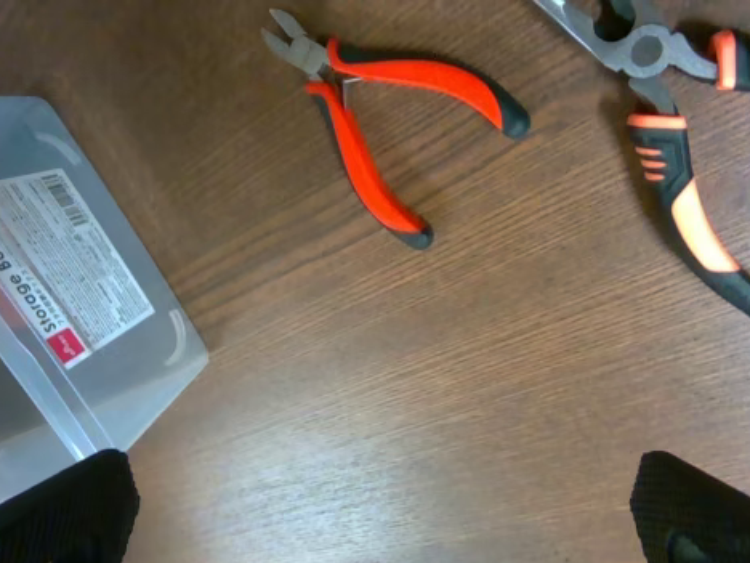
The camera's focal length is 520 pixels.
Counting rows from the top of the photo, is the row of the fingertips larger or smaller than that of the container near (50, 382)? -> The row number is larger for the fingertips.
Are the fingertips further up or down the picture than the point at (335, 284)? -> The fingertips are further down in the picture.
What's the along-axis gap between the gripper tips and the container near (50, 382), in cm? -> Still 9.3cm.
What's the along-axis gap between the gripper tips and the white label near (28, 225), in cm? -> Still 13.8cm.
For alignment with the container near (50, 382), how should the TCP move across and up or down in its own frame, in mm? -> It's 128mm left and 45mm down.
